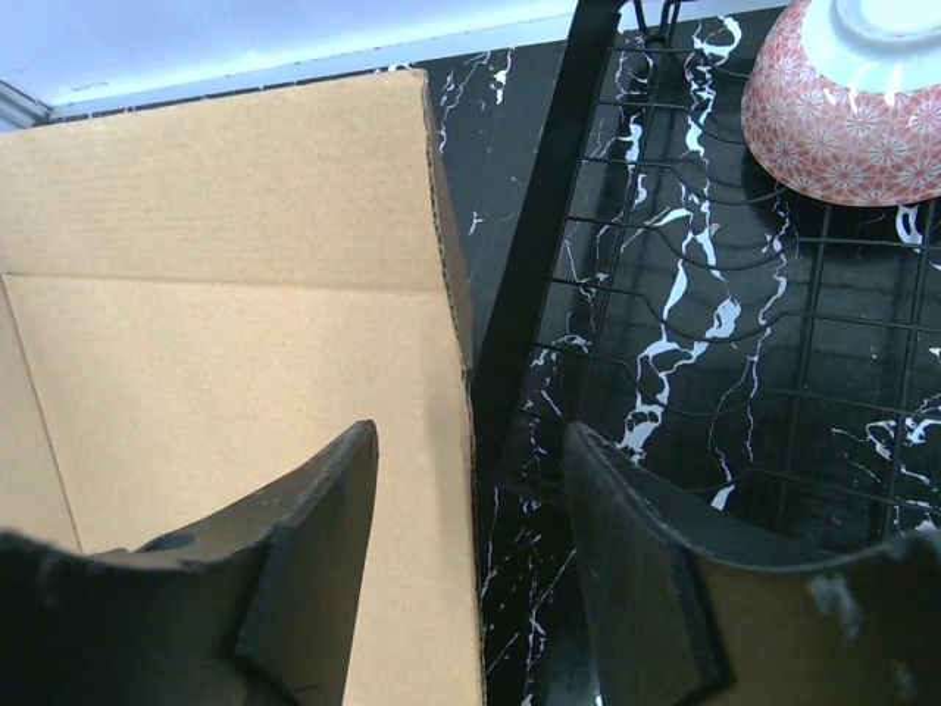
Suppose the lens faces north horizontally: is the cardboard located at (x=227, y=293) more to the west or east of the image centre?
west
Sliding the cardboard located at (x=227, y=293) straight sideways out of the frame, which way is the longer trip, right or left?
right
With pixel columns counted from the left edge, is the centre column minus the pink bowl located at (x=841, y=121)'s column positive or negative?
negative
